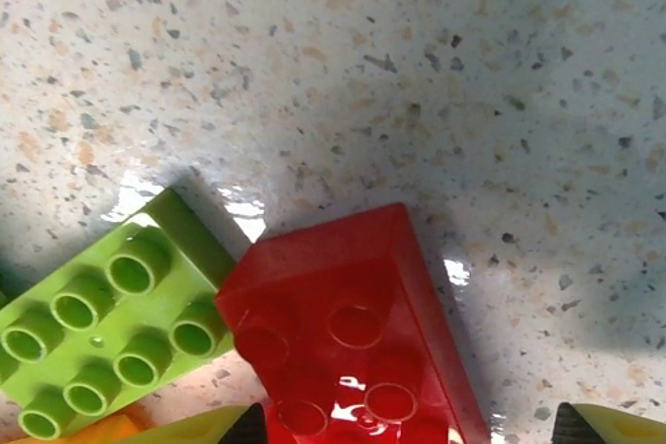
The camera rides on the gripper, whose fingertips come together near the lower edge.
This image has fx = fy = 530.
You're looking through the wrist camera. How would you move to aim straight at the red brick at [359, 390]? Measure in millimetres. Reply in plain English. Roughly 9mm left and 8mm up.
